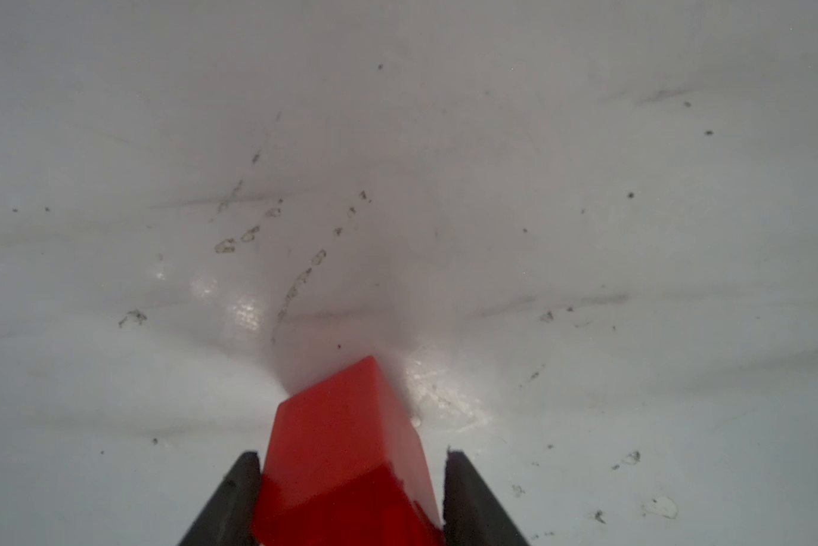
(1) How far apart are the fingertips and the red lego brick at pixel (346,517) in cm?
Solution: 1.4 cm
